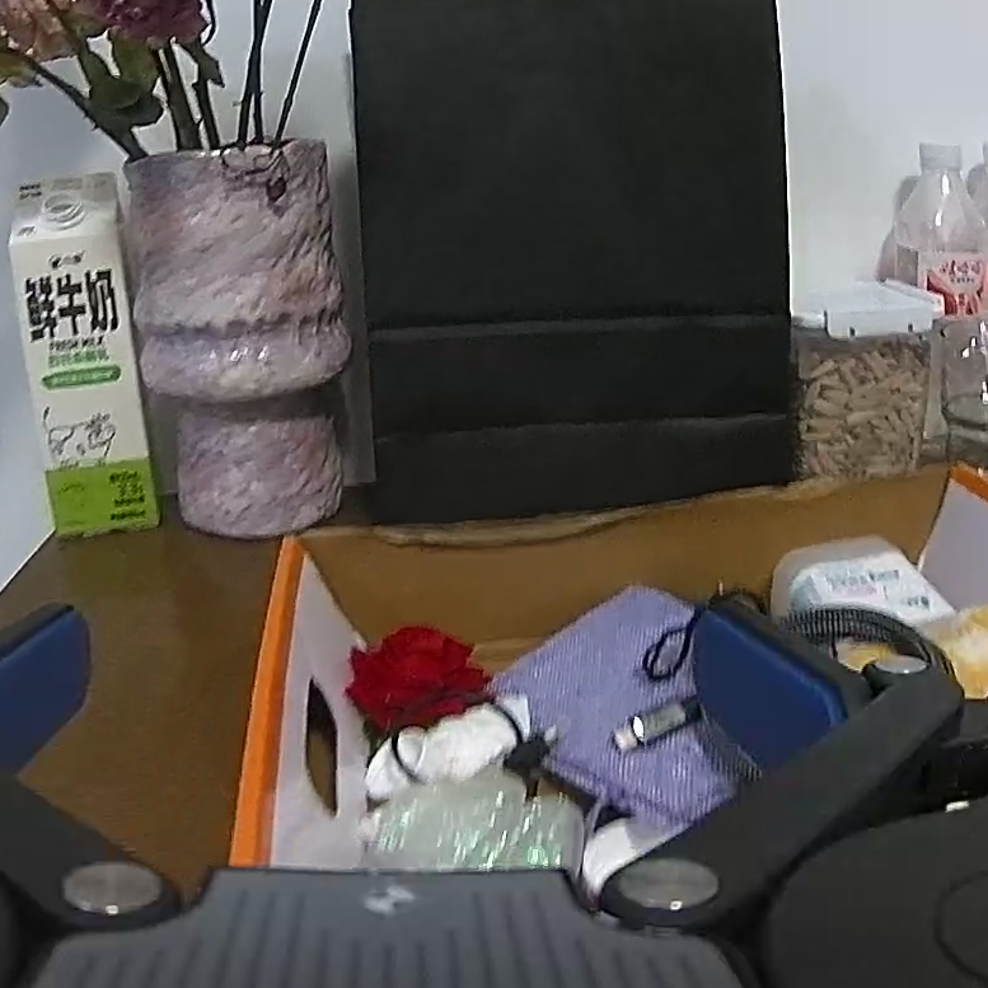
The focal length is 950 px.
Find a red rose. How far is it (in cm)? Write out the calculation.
Position in the image: (417, 675)
Opposite edges: (357, 705), (470, 650)
Size in pixels = √((470 − 357)² + (705 − 650)²) = 126 px
Real size ≈ 5.0 cm
Distance = focal length × real size ÷ size in pixels = 950 × 5.0 ÷ 126 = 37.7 cm
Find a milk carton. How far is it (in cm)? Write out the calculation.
Position in the image: (71, 301)
Opposite edges: (58, 180), (103, 530)
Size in pixels = √((103 − 58)² + (530 − 180)²) = 353 px
Real size ≈ 23.2 cm
Distance = focal length × real size ÷ size in pixels = 950 × 23.2 ÷ 353 = 62.4 cm
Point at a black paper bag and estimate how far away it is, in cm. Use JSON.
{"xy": [574, 176], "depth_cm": 52.8}
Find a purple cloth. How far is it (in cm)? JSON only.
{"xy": [588, 680], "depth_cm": 36.1}
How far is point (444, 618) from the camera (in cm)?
41.9
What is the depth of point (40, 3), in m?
0.526
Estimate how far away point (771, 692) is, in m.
0.111
